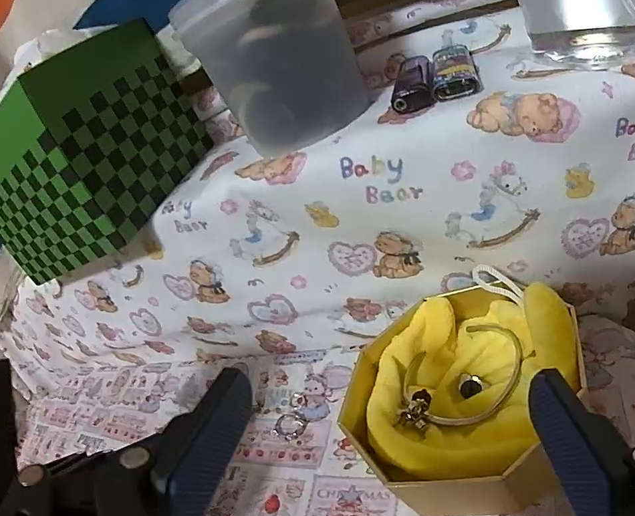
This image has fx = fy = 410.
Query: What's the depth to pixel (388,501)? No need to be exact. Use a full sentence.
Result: The camera sees pixel (388,501) at a depth of 18 centimeters.
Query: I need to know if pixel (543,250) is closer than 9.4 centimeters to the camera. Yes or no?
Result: No
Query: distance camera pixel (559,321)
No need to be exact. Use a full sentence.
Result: Pixel (559,321) lies at roughly 15 centimeters from the camera.
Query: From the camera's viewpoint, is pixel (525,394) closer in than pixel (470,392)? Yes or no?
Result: Yes
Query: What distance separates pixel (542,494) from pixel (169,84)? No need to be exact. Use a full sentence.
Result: distance from pixel (542,494) to pixel (169,84) is roughly 36 centimeters
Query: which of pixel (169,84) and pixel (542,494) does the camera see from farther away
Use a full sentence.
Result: Seen from the camera, of pixel (169,84) and pixel (542,494) the further one is pixel (169,84).
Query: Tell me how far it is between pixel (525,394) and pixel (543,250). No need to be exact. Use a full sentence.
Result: The segment joining pixel (525,394) and pixel (543,250) has a length of 7 centimeters.
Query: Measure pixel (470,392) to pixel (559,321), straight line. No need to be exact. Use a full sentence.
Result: A string stretched from pixel (470,392) to pixel (559,321) would measure 7 centimeters.
